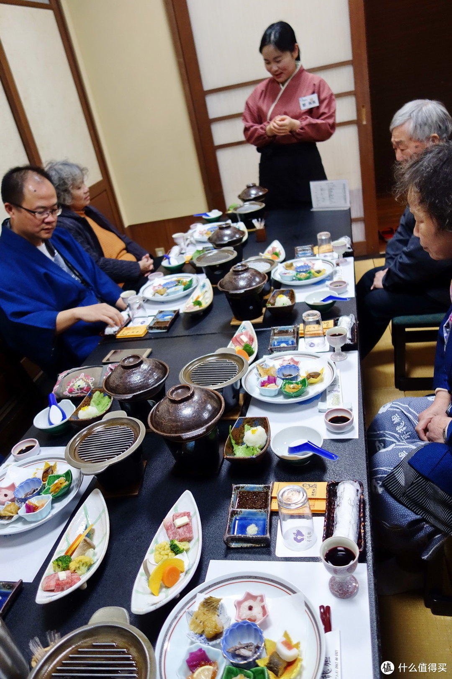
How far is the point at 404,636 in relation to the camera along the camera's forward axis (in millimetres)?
1560

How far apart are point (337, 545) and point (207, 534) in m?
0.32

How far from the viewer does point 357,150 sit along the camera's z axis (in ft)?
15.0

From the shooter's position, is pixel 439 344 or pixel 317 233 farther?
pixel 317 233

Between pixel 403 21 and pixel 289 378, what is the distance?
5.72 metres

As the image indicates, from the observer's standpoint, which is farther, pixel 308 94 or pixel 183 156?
pixel 183 156

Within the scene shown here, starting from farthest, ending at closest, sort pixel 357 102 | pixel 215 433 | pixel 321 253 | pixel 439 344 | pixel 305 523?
1. pixel 357 102
2. pixel 321 253
3. pixel 439 344
4. pixel 215 433
5. pixel 305 523

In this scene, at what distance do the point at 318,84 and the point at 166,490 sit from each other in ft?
10.5

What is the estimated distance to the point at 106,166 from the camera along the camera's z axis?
5.03 m

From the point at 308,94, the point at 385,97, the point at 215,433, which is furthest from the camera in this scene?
the point at 385,97

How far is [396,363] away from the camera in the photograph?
232 cm

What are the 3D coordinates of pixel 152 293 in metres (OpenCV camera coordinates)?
(-0.41, -0.25, 2.65)

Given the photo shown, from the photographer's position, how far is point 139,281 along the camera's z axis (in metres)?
3.44

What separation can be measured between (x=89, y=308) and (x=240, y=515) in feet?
4.91

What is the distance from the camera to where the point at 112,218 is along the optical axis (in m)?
5.11

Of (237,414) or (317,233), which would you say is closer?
(237,414)

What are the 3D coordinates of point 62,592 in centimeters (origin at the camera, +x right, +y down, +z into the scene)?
(-36, 56, 106)

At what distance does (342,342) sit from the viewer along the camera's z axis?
1685mm

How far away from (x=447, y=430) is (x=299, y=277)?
46.0 inches

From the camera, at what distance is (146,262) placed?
3492 mm

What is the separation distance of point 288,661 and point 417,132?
2.30 m

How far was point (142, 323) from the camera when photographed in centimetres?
238

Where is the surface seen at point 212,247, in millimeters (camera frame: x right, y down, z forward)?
(-84, -588, 3082)
